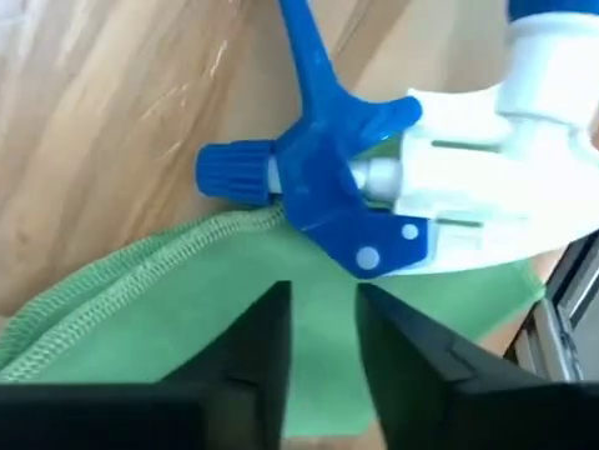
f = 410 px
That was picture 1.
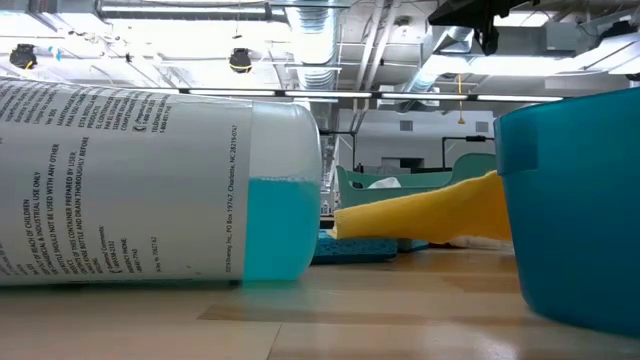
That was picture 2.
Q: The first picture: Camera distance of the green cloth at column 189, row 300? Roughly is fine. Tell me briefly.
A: It's 5 inches away.
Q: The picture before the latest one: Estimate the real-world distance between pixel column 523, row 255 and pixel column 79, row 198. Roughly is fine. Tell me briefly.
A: 5 inches
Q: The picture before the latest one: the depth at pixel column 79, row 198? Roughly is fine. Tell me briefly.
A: It's roughly 4 inches from the lens.
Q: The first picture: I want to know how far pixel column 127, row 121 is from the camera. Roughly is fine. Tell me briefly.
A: Maybe 4 inches.
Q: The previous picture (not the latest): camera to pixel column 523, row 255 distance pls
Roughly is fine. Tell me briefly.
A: That's 4 inches.
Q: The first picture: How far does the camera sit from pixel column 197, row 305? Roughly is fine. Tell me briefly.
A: The camera is 5 inches from pixel column 197, row 305.
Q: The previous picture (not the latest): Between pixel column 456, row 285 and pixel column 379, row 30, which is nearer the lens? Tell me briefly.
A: Pixel column 379, row 30, it seems.
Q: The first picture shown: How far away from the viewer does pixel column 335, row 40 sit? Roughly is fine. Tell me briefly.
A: About 5 inches.
